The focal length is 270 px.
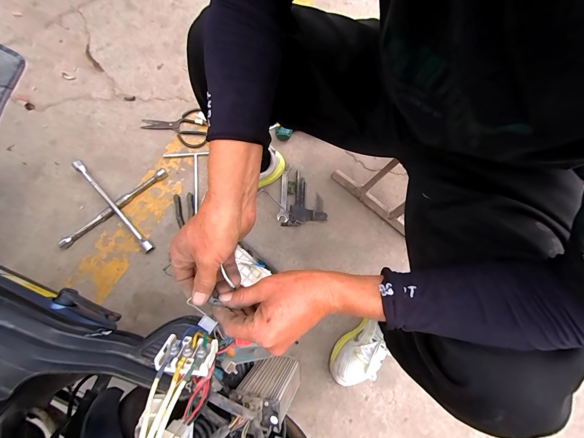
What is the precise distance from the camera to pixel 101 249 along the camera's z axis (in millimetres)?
764

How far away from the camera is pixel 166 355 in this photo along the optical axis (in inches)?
11.41

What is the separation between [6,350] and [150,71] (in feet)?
2.858

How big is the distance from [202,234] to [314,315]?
144 mm

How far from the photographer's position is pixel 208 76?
0.973ft

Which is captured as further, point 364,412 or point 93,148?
point 93,148

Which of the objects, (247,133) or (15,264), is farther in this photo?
(15,264)

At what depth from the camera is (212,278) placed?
305 millimetres

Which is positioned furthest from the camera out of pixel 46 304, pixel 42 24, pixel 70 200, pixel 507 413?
pixel 42 24

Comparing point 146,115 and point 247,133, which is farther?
point 146,115

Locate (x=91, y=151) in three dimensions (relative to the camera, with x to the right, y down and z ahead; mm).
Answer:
(-609, -204, 831)

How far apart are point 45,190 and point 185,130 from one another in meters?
0.433

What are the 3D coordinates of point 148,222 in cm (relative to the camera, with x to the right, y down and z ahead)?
(-41.8, 0.9, 79.4)

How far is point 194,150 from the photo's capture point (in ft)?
2.781

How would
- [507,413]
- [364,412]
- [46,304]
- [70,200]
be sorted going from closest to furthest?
1. [507,413]
2. [46,304]
3. [364,412]
4. [70,200]

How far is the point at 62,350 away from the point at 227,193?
36.5cm

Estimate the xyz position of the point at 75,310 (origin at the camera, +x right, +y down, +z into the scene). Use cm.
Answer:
(-36.4, 15.4, 45.8)

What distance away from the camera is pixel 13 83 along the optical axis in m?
0.600

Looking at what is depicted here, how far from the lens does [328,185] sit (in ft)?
2.732

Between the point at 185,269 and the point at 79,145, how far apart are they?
0.800 m

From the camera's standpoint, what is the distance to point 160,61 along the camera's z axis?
93.2 centimetres

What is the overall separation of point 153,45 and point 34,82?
38.7 cm

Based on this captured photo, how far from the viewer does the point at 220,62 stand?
0.280 metres
